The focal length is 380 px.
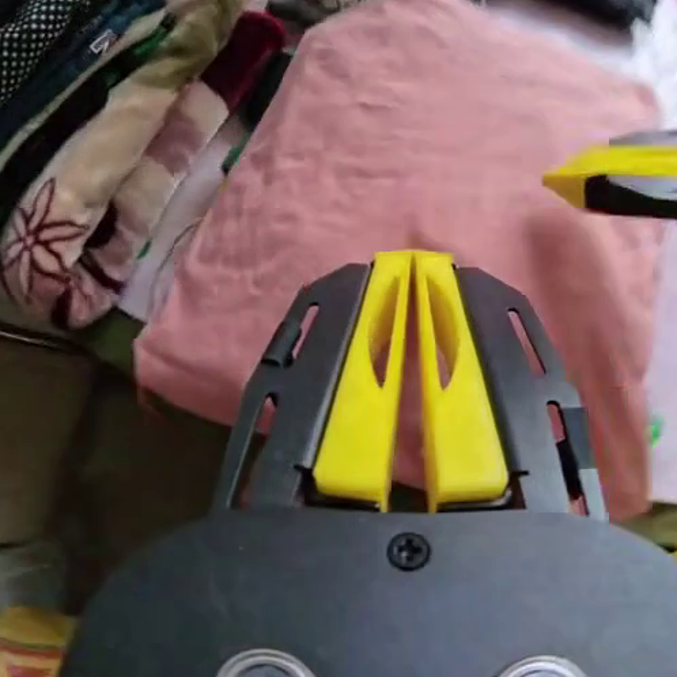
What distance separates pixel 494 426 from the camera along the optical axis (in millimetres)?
72

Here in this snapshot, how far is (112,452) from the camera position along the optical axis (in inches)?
41.17

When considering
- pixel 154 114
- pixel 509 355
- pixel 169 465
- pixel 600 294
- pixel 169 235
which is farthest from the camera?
pixel 169 465

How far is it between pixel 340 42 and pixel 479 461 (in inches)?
10.36

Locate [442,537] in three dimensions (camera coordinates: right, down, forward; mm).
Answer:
(15, 31, 53)

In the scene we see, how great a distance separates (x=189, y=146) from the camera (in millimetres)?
405

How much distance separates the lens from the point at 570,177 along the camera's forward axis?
126mm

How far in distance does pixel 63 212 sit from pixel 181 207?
0.154 m

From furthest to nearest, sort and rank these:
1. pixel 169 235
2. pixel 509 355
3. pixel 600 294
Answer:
1. pixel 169 235
2. pixel 600 294
3. pixel 509 355

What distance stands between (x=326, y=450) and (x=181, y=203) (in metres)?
0.442

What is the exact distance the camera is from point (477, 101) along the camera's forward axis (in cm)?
19.0

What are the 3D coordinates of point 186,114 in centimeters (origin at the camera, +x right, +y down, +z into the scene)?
(-19.0, -25.3, 38.5)

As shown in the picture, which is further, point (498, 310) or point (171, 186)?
point (171, 186)

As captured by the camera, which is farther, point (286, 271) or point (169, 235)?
point (169, 235)

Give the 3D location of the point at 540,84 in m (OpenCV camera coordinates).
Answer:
(0.135, -0.168, 0.194)

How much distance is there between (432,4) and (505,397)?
0.289 metres

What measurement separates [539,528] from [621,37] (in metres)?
0.805

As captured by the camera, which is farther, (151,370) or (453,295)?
(151,370)

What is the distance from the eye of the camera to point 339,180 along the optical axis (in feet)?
0.606

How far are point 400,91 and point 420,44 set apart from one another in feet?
0.169

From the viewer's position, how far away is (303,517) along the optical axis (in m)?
0.058

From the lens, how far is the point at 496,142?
7.28 inches

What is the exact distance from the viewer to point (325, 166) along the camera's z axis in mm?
187
